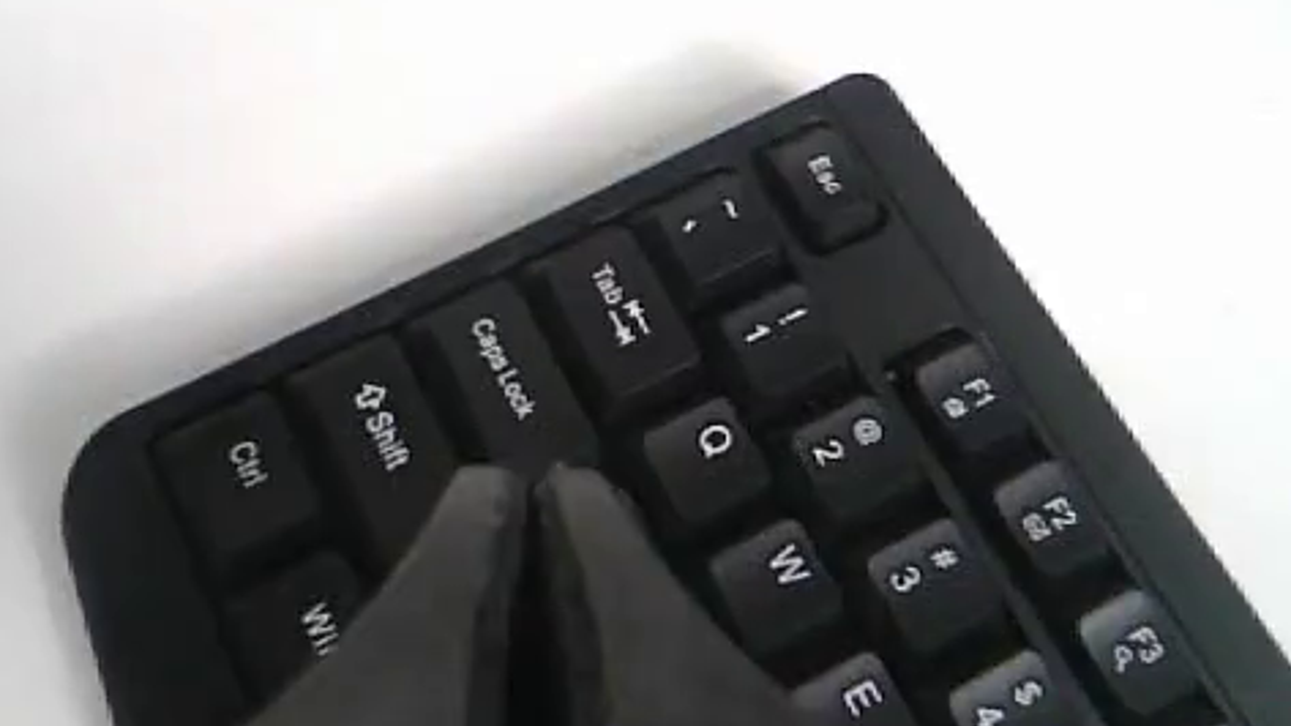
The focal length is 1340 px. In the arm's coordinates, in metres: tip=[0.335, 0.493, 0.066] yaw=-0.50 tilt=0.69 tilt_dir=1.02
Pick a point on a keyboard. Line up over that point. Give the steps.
Keyboard: at (776, 328)
Spot straight below the gripper: (483, 671)
Error right in the picture ≈ 0.039 m
Error up in the picture ≈ 0.047 m
Picture right, in the arm's axes = (cos(yaw), sin(yaw)) = (cos(-0.50), sin(-0.50)) = (0.878, -0.479)
Picture up, in the arm's axes = (-sin(yaw), cos(yaw)) = (0.479, 0.878)
Move = error right × picture right + error up × picture up = 0.039 × (0.878, -0.479) + 0.047 × (0.479, 0.878) = (0.057, 0.023) m
Target = tip + move = (0.335, 0.493) + (0.057, 0.023) = (0.392, 0.516) m
Length of the move = √(0.057² + 0.023²) = 0.061 m
Already lined up (within 0.02 m)? 0.061 ≥ 0.02, so no
